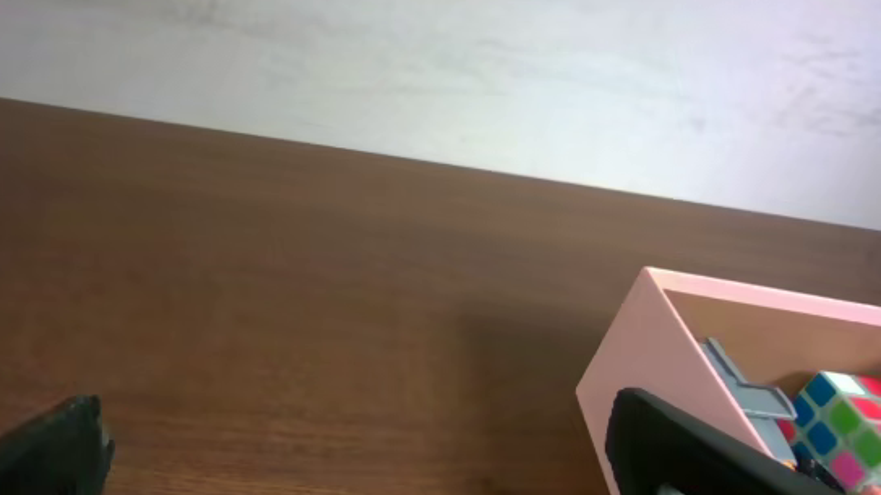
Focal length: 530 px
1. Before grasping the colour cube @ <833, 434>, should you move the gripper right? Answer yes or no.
Yes.
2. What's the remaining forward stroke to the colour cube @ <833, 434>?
5.7 inches.
